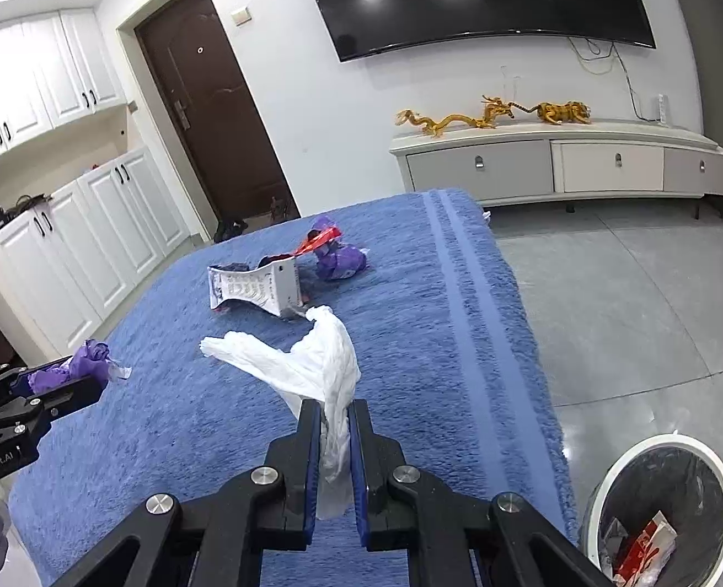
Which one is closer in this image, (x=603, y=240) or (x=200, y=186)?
(x=603, y=240)

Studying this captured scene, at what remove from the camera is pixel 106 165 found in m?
1.62

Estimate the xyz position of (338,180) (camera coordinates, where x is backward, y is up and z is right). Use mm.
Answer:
(-1633, 567, -105)

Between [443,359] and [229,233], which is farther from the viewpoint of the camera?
[229,233]

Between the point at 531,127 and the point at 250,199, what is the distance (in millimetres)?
1976

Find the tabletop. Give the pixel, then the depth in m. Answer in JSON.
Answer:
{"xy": [206, 436], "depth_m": 0.234}

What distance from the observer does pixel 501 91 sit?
3.996 feet

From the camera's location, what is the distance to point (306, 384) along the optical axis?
120 mm

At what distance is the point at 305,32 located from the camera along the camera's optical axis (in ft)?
3.90

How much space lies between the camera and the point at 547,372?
0.72 metres

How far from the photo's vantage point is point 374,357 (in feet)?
0.86

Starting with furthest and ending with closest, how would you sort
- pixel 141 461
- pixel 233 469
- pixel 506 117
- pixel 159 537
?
pixel 506 117, pixel 141 461, pixel 233 469, pixel 159 537

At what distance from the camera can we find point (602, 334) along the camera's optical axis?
2.475ft

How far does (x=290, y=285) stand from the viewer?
323 millimetres

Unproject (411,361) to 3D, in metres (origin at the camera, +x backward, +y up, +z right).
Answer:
(-0.247, -0.050, 0.038)

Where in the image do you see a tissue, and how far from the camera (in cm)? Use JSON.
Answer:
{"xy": [322, 364], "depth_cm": 12.8}

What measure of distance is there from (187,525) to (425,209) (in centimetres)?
46.9

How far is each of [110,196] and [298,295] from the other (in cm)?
210.8

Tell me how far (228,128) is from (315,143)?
39.93 inches
